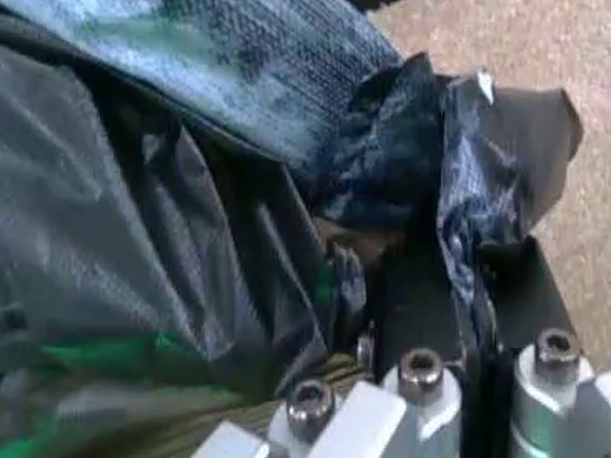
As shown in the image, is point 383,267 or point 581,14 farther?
point 581,14

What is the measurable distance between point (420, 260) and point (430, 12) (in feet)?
1.40

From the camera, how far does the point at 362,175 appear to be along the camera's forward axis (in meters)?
0.12

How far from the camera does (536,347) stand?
8.7cm

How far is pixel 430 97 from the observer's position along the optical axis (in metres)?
0.11

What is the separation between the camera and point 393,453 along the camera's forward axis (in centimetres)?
7.5

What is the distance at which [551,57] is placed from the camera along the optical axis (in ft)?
1.34

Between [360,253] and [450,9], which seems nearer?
[360,253]

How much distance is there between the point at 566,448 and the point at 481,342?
2.0 centimetres

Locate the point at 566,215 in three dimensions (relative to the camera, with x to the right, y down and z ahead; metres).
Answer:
(0.177, -0.007, 0.343)

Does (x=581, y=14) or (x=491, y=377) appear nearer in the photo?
(x=491, y=377)

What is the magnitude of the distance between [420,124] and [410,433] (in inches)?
2.06

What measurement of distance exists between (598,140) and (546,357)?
32.5cm

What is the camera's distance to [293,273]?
119 mm

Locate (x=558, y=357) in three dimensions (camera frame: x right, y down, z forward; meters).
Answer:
(0.042, 0.016, 0.084)

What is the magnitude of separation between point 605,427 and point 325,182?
0.227ft

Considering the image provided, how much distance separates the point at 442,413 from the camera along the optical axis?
84 millimetres

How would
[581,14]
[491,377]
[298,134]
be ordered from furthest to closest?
[581,14], [298,134], [491,377]

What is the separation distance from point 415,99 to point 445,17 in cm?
40.8

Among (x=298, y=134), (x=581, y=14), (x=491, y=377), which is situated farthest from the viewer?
(x=581, y=14)

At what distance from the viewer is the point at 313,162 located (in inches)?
4.71

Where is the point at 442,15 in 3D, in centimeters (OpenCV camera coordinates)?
(12.8, -14.9, 48.7)

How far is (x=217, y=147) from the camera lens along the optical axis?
119mm
